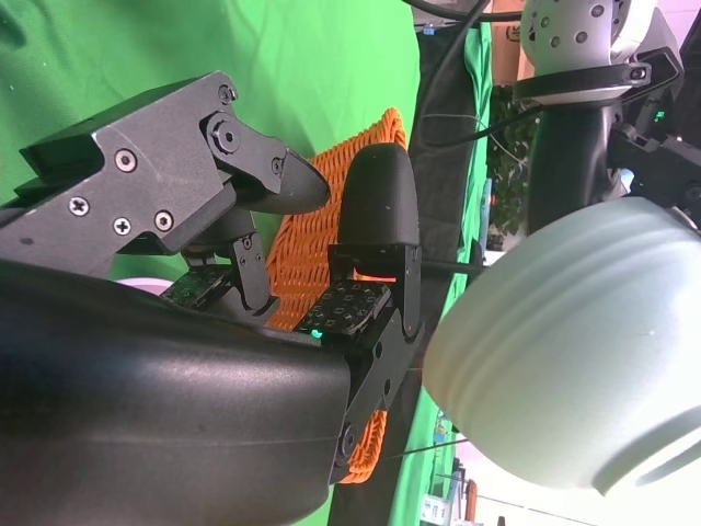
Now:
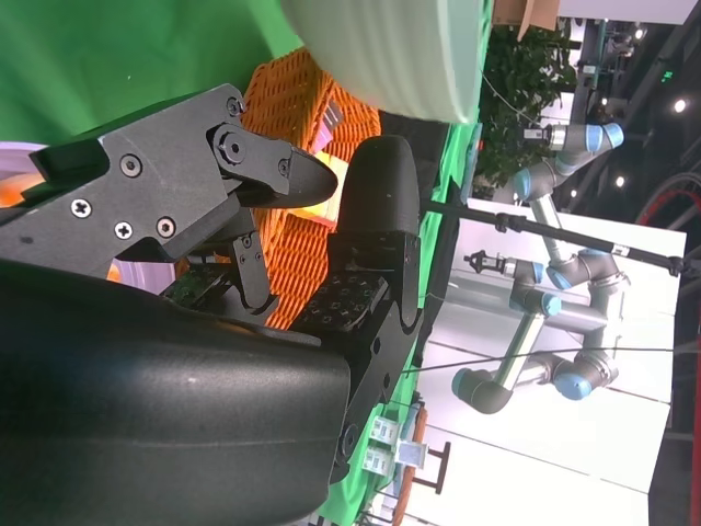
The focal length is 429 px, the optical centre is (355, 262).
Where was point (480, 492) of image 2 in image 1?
out of view
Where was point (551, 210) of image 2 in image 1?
hidden
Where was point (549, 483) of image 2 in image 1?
out of view
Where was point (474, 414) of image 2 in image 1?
[518, 481]
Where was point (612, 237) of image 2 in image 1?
hidden
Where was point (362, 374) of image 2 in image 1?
on the gripper
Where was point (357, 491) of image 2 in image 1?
out of view
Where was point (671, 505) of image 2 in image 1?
out of view
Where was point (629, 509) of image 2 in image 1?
out of view
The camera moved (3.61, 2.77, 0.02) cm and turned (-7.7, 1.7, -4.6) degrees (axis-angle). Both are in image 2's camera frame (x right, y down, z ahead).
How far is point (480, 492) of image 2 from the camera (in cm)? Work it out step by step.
Match in image 1: out of view, so can't triangulate
Depth ~ 172.8 cm
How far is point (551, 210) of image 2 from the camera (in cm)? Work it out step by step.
Match in image 1: hidden, so can't triangulate
Depth ~ 160.6 cm
